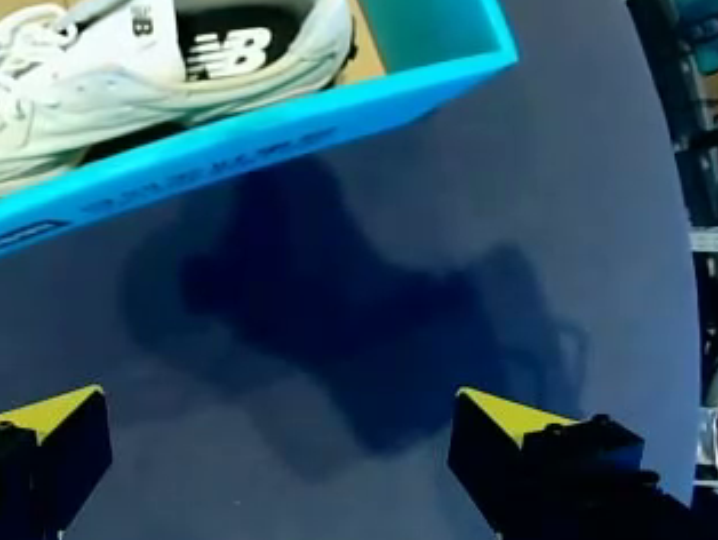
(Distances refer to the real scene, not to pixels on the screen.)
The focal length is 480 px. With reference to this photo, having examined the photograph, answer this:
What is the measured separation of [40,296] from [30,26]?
0.182 m

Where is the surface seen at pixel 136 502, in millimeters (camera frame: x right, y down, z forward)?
(-159, 181, 306)

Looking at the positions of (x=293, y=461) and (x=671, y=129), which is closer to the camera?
(x=293, y=461)

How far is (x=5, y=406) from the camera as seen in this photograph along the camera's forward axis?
0.894 feet

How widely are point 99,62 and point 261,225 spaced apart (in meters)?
0.158

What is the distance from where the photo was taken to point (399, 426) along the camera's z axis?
35.9cm

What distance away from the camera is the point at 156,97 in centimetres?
19.5

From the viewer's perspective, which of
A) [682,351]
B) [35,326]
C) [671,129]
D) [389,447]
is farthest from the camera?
[671,129]

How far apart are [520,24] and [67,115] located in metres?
0.366

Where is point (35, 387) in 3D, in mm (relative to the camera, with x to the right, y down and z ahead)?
(-224, 91, 278)

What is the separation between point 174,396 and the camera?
0.309 meters

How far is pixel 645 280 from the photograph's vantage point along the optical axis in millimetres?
432

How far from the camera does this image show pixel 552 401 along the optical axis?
0.403 meters

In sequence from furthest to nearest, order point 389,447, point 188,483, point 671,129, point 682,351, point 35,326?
point 671,129 → point 682,351 → point 389,447 → point 188,483 → point 35,326

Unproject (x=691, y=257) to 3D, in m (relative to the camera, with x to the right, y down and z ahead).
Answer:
(0.385, -0.003, 0.457)

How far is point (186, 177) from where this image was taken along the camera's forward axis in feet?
0.759

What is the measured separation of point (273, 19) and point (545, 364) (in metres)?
0.346

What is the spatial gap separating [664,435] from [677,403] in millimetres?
40

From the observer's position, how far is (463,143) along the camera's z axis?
1.170ft

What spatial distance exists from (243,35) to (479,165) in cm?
20.2

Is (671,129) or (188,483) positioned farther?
(671,129)

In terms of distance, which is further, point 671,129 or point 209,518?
point 671,129

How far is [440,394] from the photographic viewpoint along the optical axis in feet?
1.205
